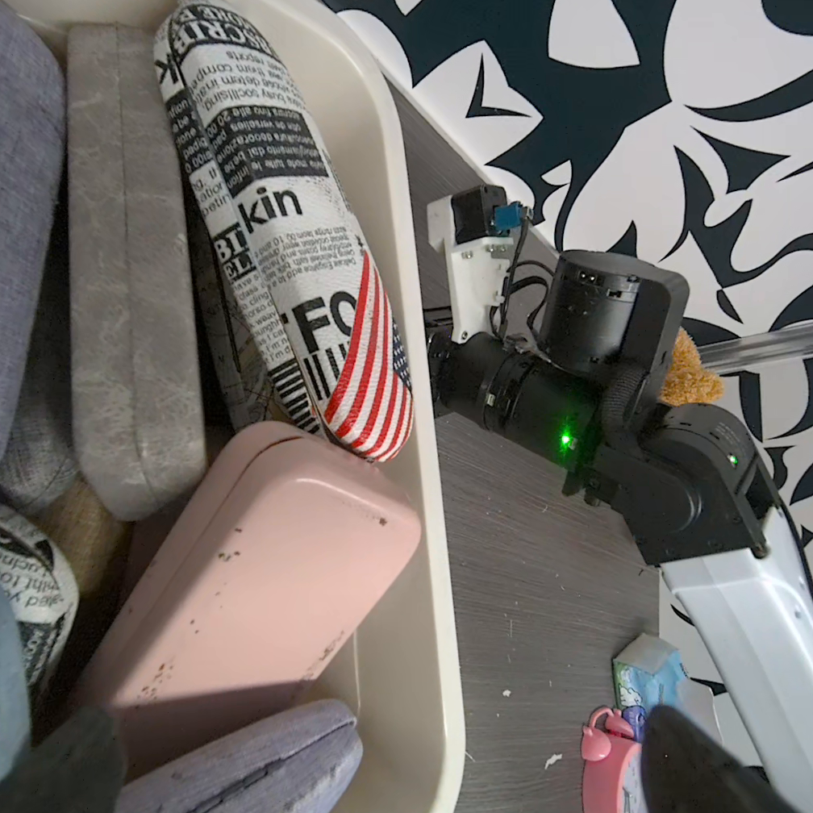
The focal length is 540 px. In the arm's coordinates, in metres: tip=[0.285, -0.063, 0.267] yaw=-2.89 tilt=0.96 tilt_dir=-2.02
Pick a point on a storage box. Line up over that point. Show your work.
Storage box: pixel (392, 673)
Spot straight below the gripper: (166, 668)
Offset right in the image ≈ 0.109 m
Offset up in the image ≈ -0.017 m
Image right, in the arm's axes = (cos(yaw), sin(yaw)) = (cos(-2.89), sin(-2.89)) = (-0.969, -0.249)
Image up, in the arm's axes = (-sin(yaw), cos(yaw)) = (0.249, -0.969)
Move = offset right × image right + offset up × image up = 0.109 × (-0.969, -0.249) + (-0.017) × (0.249, -0.969) = (-0.110, -0.011) m
Goal = tip + move = (0.285, -0.063) + (-0.110, -0.011) = (0.175, -0.074) m
Distance to move = √((-0.110)² + (-0.011)²) = 0.111 m
Lined up before moving (within 0.02 m)? 0.111 ≥ 0.02, so no
